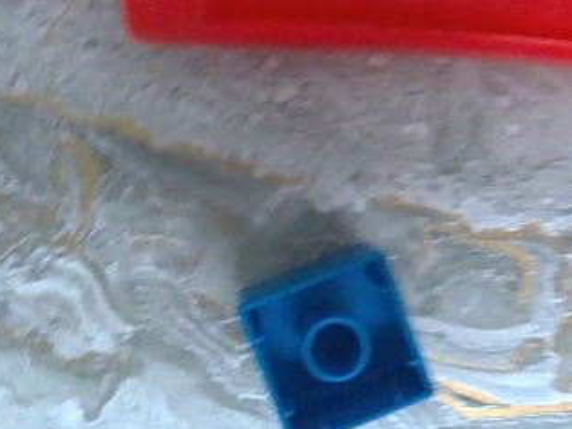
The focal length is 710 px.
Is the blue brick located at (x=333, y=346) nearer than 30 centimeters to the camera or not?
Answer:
yep
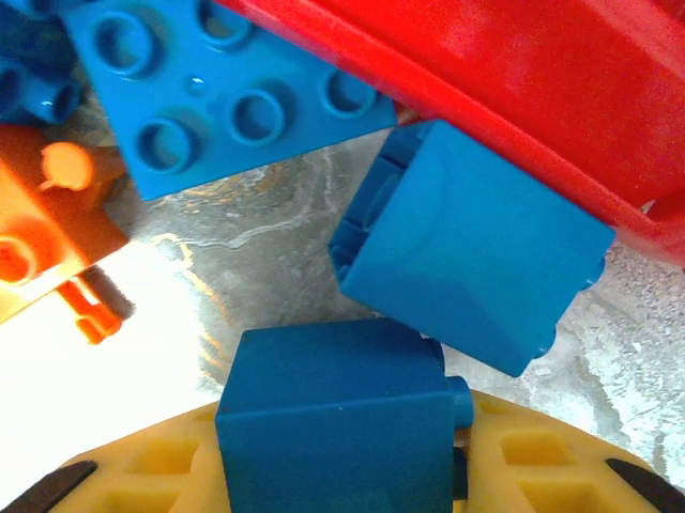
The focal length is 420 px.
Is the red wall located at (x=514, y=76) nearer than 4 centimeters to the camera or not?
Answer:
nope
